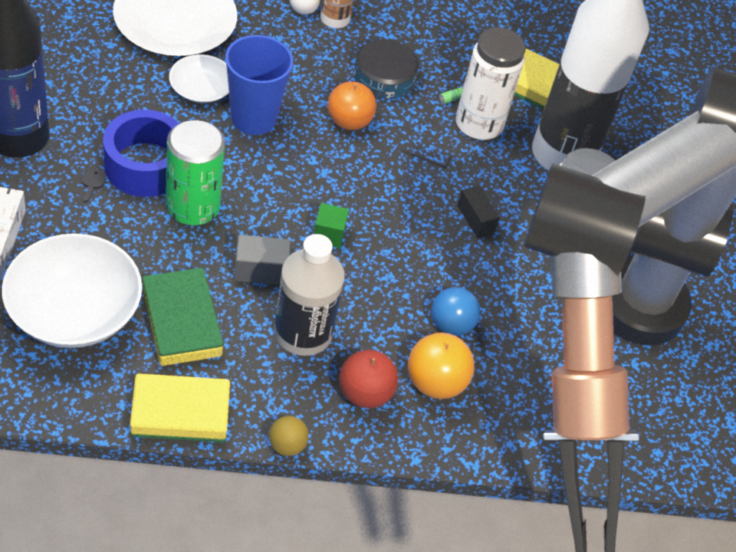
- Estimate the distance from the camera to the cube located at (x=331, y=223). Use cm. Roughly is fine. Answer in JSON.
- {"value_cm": 161}
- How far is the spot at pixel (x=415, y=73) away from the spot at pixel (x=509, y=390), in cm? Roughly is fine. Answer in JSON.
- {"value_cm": 48}
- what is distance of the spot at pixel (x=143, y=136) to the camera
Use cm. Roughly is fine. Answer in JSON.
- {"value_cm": 168}
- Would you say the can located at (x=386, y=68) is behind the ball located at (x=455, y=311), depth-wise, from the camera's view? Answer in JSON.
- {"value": true}
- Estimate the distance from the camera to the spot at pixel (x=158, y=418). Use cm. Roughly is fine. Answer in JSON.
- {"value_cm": 143}
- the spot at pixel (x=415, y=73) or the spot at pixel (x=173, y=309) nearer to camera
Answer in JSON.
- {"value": "spot at pixel (x=173, y=309)"}
